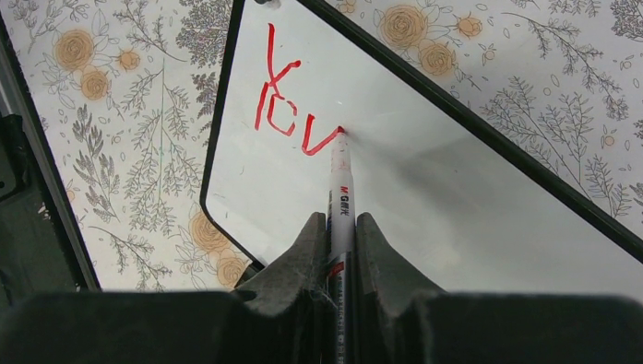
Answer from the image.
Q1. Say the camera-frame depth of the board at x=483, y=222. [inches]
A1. 6.7 in

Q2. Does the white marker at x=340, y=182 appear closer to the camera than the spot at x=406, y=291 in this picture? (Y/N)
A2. N

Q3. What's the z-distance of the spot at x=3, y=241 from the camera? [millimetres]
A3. 376 mm

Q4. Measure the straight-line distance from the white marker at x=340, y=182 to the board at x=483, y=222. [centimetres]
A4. 6.8 cm

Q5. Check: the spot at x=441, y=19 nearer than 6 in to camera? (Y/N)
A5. N

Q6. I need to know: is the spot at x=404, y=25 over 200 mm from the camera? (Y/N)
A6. Y

